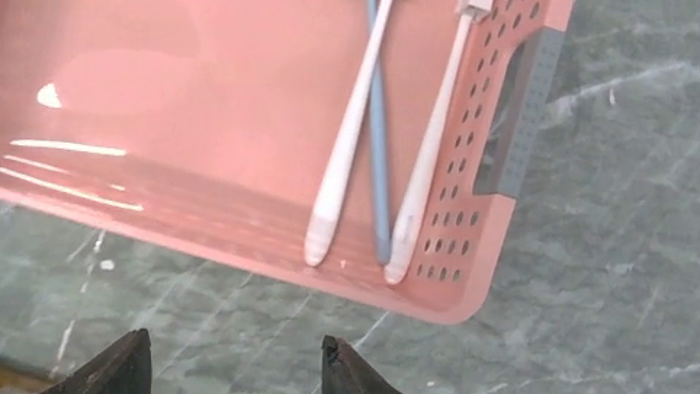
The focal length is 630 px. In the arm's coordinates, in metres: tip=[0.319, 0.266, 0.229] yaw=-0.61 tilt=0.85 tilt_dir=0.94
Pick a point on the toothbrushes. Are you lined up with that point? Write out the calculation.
Toothbrushes: at (353, 140)
Spot straight below the gripper: (239, 292)
Gap right in the picture: about 0.063 m
Gap up in the picture: about 0.086 m
Picture right, in the arm's axes = (cos(yaw), sin(yaw)) = (cos(-0.61), sin(-0.61)) = (0.820, -0.573)
Picture up, in the arm's axes = (-sin(yaw), cos(yaw)) = (0.573, 0.820)
Move = gap right * picture right + gap up * picture up = 0.063 * (0.820, -0.573) + 0.086 * (0.573, 0.820) = (0.101, 0.034) m
Target = tip + move = (0.319, 0.266) + (0.101, 0.034) = (0.420, 0.300) m
Length of the move = sqrt(0.101^2 + 0.034^2) = 0.107 m
Lined up (within 0.02 m)? 0.107 >= 0.02, so no
